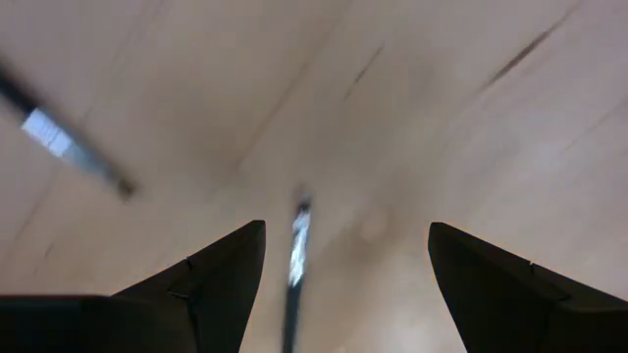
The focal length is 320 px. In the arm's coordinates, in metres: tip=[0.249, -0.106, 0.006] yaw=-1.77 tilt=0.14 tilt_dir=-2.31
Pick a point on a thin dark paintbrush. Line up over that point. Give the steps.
Thin dark paintbrush: at (297, 257)
Where the gripper would land: (338, 211)
Error right in the image ≈ -0.016 m
Error up in the image ≈ -0.022 m
Image right, in the arm's axes = (cos(yaw), sin(yaw)) = (cos(-1.77), sin(-1.77)) = (-0.198, -0.980)
Image up, in the arm's axes = (-sin(yaw), cos(yaw)) = (0.980, -0.198)
Move = error right × image right + error up × image up = -0.016 × (-0.198, -0.980) + (-0.022) × (0.980, -0.198) = (-0.018, 0.020) m
Goal = tip + move = (0.249, -0.106) + (-0.018, 0.020) = (0.231, -0.086) m
Distance to move = √((-0.018)² + 0.020²) = 0.027 m
Lined up already (within 0.02 m)? 0.027 ≥ 0.02, so no
